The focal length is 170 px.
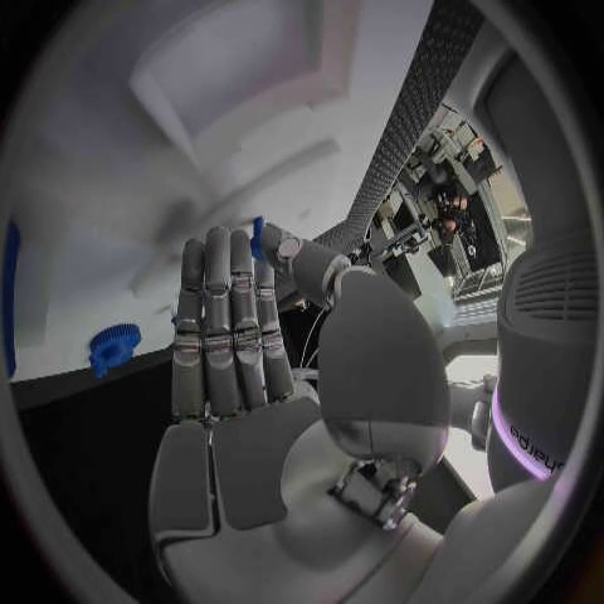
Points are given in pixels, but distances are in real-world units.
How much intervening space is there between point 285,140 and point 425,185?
8.020 ft

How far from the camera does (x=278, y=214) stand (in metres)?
0.138

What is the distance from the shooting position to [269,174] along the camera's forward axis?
3.68 inches

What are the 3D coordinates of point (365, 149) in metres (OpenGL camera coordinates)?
(0.059, 0.105, -0.117)

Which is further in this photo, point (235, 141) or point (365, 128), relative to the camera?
point (365, 128)

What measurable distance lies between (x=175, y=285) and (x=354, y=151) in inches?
7.17

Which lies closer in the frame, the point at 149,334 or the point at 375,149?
the point at 375,149

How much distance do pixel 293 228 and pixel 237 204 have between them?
0.088 meters

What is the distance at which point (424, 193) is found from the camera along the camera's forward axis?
1644 millimetres

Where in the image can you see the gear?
(115, 349)

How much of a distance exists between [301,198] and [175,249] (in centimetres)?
10.4

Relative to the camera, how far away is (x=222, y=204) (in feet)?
0.308

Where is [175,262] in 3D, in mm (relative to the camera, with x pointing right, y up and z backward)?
(-94, 24, -108)

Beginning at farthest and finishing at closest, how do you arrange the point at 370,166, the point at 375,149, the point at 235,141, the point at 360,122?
the point at 370,166
the point at 375,149
the point at 360,122
the point at 235,141

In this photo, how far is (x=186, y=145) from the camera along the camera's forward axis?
0.166 feet

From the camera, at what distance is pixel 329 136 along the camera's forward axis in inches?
3.47

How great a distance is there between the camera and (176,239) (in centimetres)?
9.2

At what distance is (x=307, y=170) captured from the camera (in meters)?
0.107
